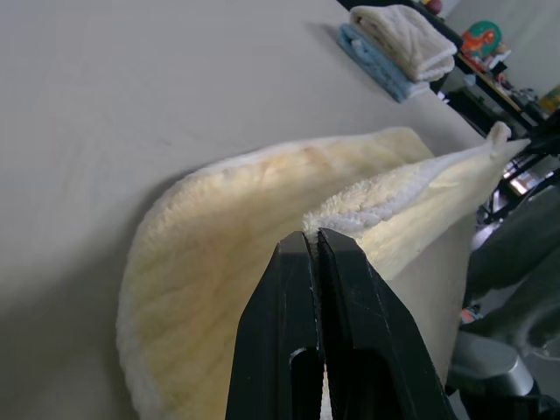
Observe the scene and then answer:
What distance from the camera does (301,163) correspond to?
0.268 metres

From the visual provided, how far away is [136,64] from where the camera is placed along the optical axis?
9.78 inches

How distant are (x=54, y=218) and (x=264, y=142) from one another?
0.161 metres

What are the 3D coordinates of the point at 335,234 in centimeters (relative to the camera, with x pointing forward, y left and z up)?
(9.1, -1.5, -0.6)

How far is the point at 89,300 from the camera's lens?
0.451 ft

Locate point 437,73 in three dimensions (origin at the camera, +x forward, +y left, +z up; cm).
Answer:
(55.1, -25.7, 22.7)

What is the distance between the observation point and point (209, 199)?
196mm

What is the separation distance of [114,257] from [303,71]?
1.105ft

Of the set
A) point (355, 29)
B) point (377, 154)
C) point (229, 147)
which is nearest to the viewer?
point (229, 147)

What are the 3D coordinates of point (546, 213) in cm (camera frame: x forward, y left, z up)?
(82.0, -64.7, -0.1)

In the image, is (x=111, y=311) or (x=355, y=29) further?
(x=355, y=29)

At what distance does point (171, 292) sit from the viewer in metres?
0.151

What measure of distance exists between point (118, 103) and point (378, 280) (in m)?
0.205

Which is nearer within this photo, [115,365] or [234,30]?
[115,365]

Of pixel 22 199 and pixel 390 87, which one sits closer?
pixel 22 199

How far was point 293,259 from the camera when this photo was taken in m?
0.078

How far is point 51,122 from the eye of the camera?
0.181 metres

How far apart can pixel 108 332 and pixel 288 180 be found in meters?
0.150

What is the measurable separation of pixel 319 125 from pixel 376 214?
0.239 m

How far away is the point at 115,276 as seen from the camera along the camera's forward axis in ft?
0.485

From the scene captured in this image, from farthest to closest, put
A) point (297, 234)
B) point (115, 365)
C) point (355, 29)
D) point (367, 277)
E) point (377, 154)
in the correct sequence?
point (355, 29) > point (377, 154) > point (115, 365) > point (297, 234) > point (367, 277)

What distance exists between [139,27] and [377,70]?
0.394m

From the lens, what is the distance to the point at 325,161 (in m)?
0.286
